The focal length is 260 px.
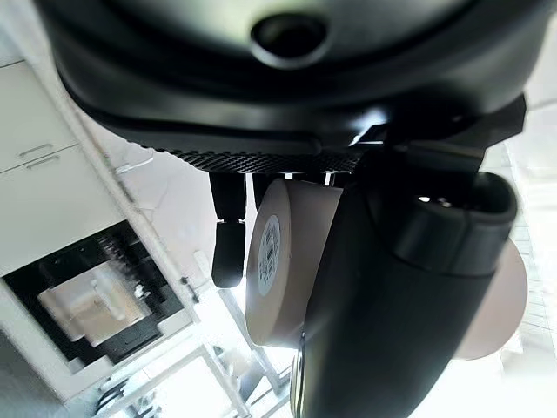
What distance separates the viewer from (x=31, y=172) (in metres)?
1.185

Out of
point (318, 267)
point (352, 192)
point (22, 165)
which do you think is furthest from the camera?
point (22, 165)

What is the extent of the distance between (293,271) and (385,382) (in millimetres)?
38

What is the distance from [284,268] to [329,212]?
1.00 inches

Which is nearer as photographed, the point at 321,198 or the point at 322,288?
the point at 322,288

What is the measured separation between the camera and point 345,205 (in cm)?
6.4

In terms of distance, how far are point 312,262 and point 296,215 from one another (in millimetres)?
17

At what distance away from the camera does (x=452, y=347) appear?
59mm

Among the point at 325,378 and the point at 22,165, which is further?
the point at 22,165

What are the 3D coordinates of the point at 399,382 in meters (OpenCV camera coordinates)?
(0.026, 0.039, 0.063)

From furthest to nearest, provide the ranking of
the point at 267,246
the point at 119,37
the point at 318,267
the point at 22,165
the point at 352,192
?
the point at 22,165 > the point at 267,246 > the point at 318,267 > the point at 352,192 > the point at 119,37

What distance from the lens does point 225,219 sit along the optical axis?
148 millimetres

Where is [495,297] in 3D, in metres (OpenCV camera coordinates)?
(0.080, 0.031, 0.102)

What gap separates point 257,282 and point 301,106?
0.077m

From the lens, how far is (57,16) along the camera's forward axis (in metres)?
0.039

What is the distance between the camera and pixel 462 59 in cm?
4.3

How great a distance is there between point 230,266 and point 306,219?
0.076 metres

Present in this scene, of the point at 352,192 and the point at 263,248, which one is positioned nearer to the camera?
the point at 352,192

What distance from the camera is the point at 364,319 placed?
0.060 m

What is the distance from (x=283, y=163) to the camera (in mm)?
89

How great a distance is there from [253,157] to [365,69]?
0.138ft

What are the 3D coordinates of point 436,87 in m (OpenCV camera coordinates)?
(0.026, -0.023, 0.047)

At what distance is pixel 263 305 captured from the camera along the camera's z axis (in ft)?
0.324
